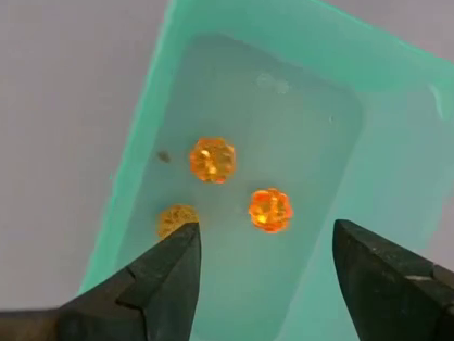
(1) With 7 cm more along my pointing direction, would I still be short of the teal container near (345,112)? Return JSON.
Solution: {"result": true}
